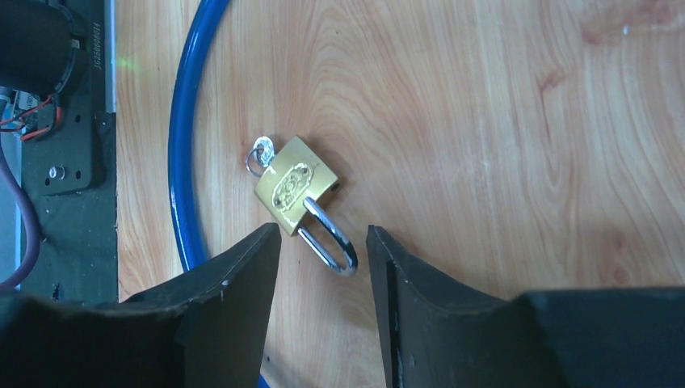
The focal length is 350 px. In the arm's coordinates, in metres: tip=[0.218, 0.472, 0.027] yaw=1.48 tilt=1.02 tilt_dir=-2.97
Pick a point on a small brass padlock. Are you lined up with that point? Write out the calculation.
Small brass padlock: pixel (298, 183)
Spot straight below the gripper: (337, 233)
Error right in the image ≈ -0.013 m
Error up in the image ≈ 0.022 m
Image right, in the arm's axes = (cos(yaw), sin(yaw)) = (cos(1.48), sin(1.48)) = (0.091, 0.996)
Image up, in the arm's axes = (-sin(yaw), cos(yaw)) = (-0.996, 0.091)
Move = error right × image right + error up × image up = -0.013 × (0.091, 0.996) + 0.022 × (-0.996, 0.091) = (-0.023, -0.011) m
Target = tip + move = (0.218, 0.472) + (-0.023, -0.011) = (0.195, 0.461) m
Length of the move = √((-0.023)² + (-0.011)²) = 0.025 m
Lined up (within 0.02 m)? 0.025 ≥ 0.02, so no
